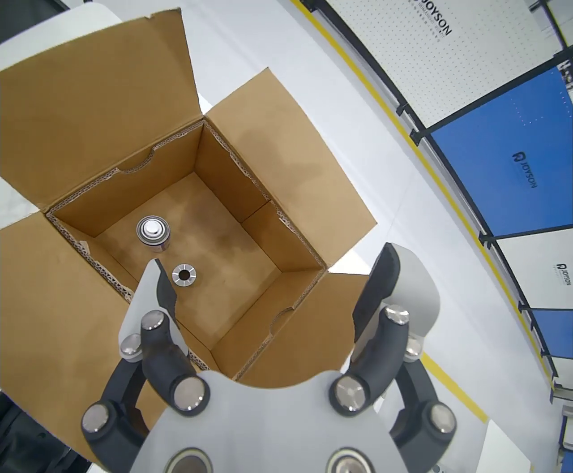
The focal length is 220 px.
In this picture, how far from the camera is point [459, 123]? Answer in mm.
approx. 1779 mm
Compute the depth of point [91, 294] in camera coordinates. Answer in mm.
approx. 224 mm
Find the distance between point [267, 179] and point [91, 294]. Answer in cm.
approx. 25.7 cm
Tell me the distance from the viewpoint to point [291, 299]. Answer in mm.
approx. 352 mm
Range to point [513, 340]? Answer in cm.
approx. 240.2 cm
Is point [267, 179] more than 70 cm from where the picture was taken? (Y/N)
N
